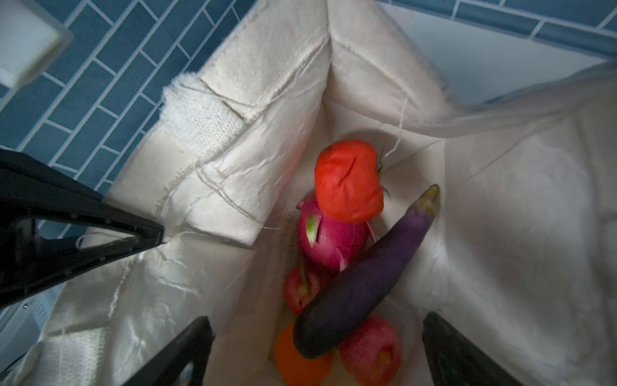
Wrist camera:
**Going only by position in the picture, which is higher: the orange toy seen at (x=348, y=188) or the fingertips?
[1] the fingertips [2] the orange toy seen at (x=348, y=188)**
2

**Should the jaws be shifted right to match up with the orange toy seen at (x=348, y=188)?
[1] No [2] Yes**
2

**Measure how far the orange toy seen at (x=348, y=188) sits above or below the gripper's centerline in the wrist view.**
up 0.4 inches

